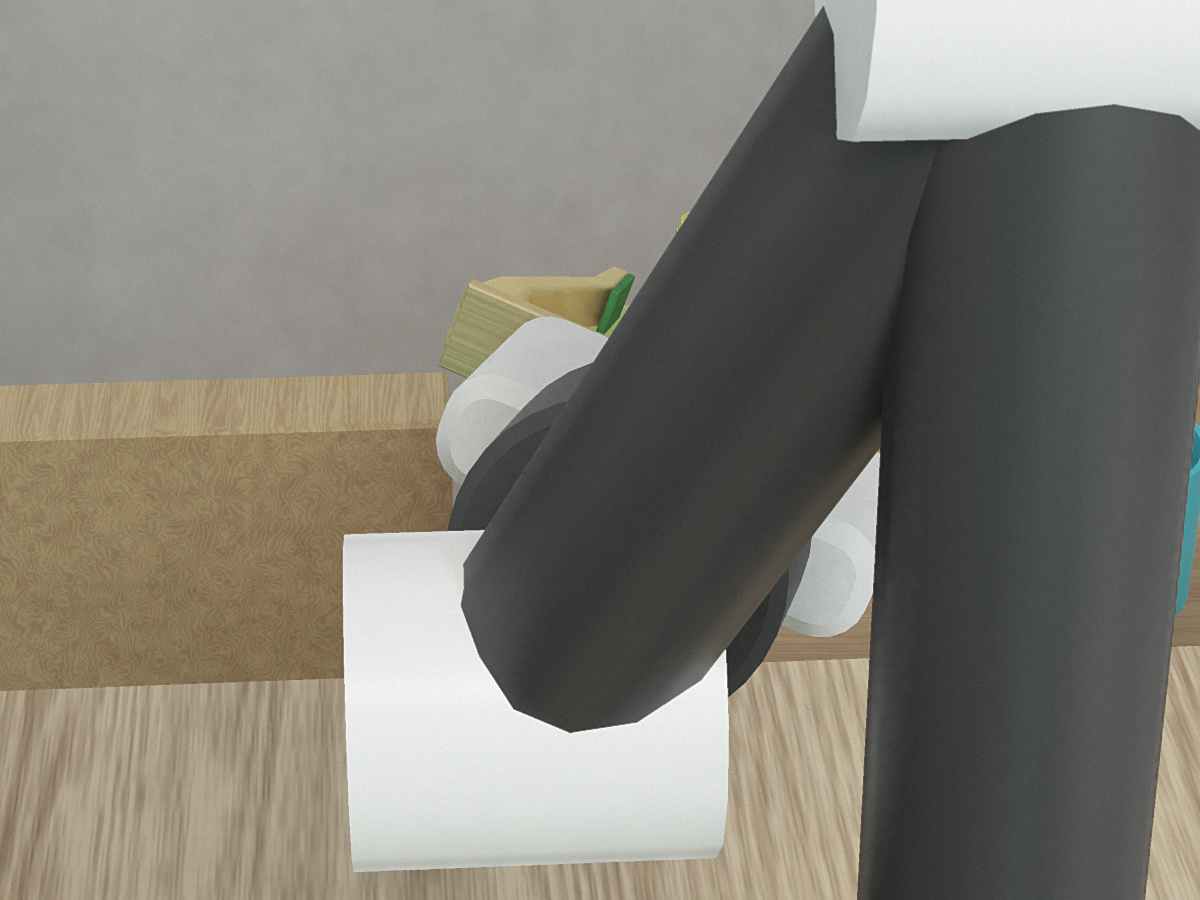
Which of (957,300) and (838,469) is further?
(838,469)

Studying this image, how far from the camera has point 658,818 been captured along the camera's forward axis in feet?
1.55

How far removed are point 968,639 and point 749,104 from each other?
7.265 ft

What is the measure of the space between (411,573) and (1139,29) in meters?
0.17

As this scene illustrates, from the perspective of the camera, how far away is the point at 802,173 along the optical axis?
39.0 cm

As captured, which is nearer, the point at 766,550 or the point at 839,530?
the point at 766,550

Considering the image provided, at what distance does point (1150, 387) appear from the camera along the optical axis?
38.5cm

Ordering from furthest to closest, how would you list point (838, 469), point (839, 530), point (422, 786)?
1. point (839, 530)
2. point (422, 786)
3. point (838, 469)

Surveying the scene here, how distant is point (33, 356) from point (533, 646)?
7.642 feet

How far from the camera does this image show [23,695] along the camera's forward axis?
3.823 ft

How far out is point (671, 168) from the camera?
2.62 metres

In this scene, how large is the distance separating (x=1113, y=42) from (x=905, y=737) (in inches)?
4.39

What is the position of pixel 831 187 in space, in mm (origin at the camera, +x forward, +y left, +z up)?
(388, -31, 35)

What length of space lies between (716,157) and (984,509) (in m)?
2.24

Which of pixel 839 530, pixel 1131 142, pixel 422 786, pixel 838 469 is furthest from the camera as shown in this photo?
pixel 839 530

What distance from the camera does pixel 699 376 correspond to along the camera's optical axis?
414mm

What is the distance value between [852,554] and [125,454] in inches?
50.16

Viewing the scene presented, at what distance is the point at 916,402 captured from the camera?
0.40m

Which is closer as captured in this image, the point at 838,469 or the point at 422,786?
the point at 838,469

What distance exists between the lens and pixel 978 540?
395 mm

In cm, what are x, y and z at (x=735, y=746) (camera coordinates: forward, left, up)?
(114.3, -5.3, -11.7)

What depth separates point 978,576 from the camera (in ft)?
1.30

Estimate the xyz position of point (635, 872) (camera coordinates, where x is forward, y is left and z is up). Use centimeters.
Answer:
(107.9, -1.3, -15.7)
